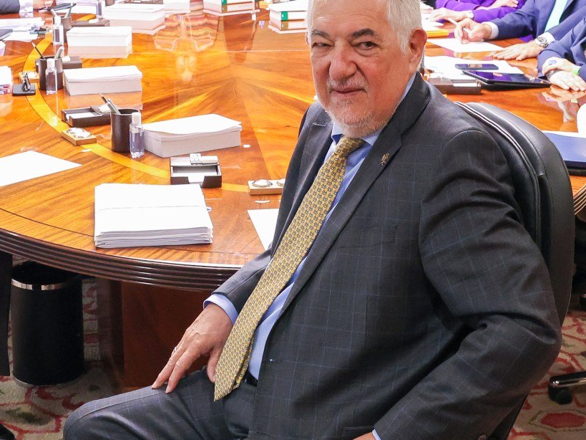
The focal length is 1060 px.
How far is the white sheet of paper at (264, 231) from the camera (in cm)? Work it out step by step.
Opposite edges: (264, 208), (265, 249)
Actual size ≈ 8.5 cm
Size in pixels = √((265 - 264)² + (249 - 208)²) = 41 px
Distance from the camera = focal length · actual size / size in pixels = 1060 · 8.5 / 41 = 219.8 cm
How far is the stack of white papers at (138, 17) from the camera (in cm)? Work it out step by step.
Opposite edges: (103, 16), (165, 18)
Actual size ≈ 28.1 cm
Size in pixels = √((165 - 103)² + (18 - 16)²) = 62 px
Distance from the camera = focal length · actual size / size in pixels = 1060 · 28.1 / 62 = 480.4 cm
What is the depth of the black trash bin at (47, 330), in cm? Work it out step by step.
Opposite edges: (43, 264), (46, 385)
Actual size ≈ 34.9 cm
Size in pixels = √((46 - 43)² + (385 - 264)²) = 121 px
Distance from the camera = focal length · actual size / size in pixels = 1060 · 34.9 / 121 = 305.7 cm
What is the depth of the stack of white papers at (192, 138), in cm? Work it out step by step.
Opposite edges: (144, 142), (241, 127)
Actual size ≈ 25.7 cm
Size in pixels = √((241 - 144)² + (142 - 127)²) = 98 px
Distance from the camera = focal length · actual size / size in pixels = 1060 · 25.7 / 98 = 278.0 cm
